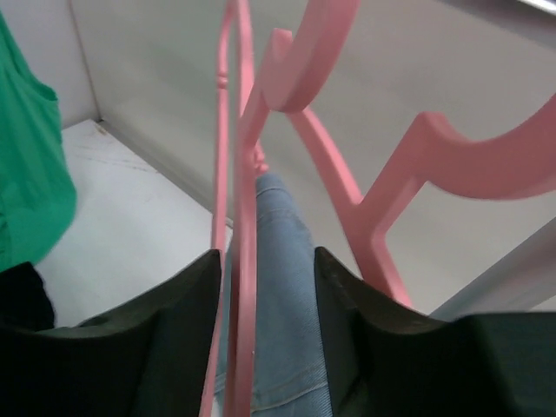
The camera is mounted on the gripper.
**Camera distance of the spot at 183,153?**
72.1 centimeters

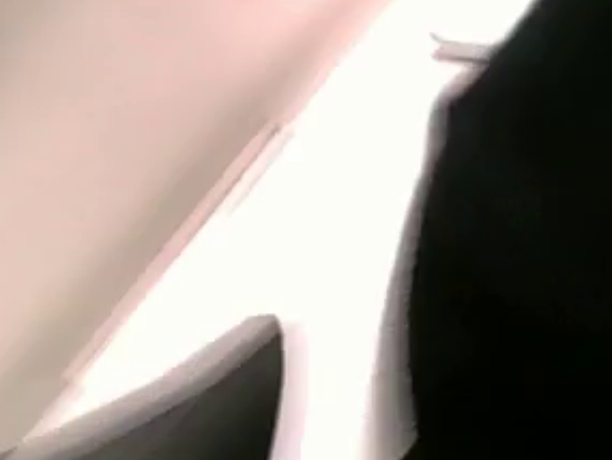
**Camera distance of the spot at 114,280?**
60.3 centimeters

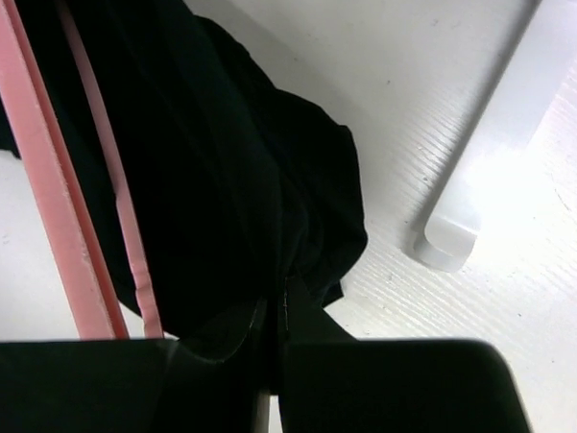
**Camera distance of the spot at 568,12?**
19.9 centimeters

